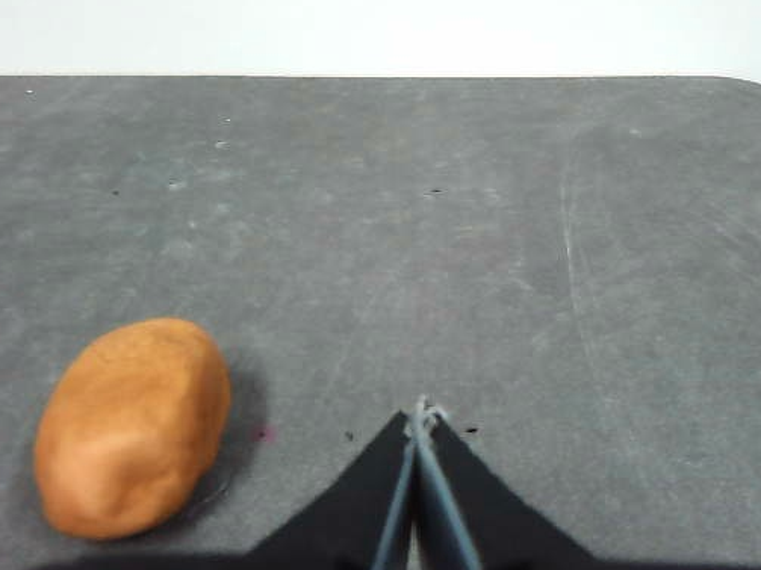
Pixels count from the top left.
The depth of the potato is 9 inches.
